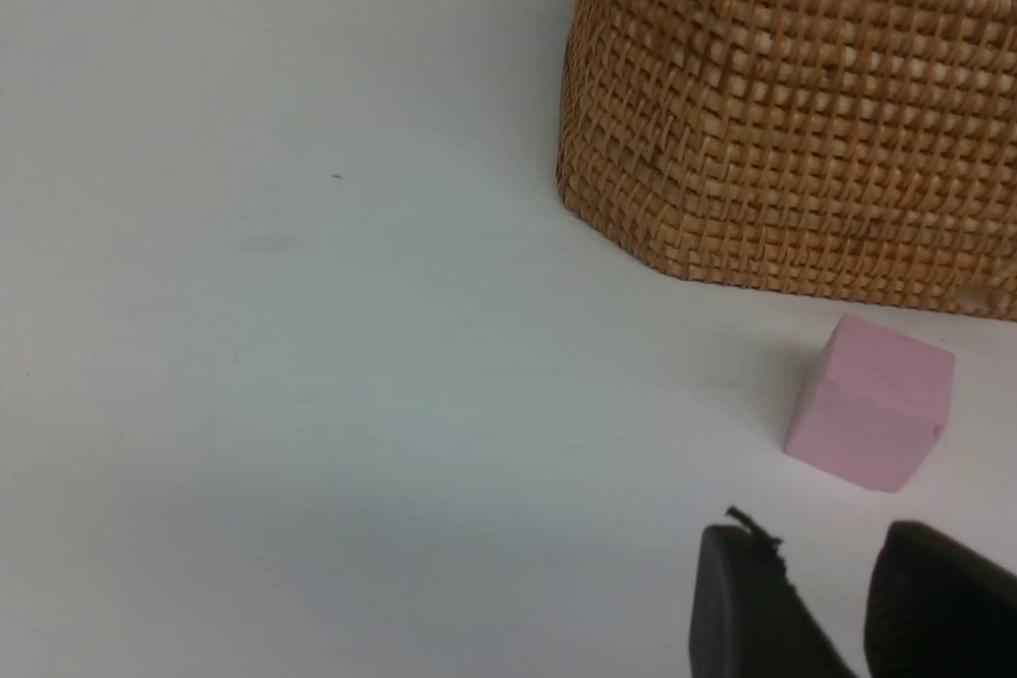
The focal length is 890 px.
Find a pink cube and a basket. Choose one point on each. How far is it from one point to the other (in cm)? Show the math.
Pink cube: pixel (873, 410), depth ≈ 25.0 cm
Basket: pixel (828, 147), depth ≈ 28.5 cm
Difference in the image plane ≈ 8.2 cm
Depth difference = 28.5 − 25.0 = 3.5 cm
Distance = √(difference in the image plane² + depth difference²) = √(8.2² + 3.5²) = 8.9 cm
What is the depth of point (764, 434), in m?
0.278
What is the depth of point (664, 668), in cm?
21.8
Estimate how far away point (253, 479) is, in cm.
23.8
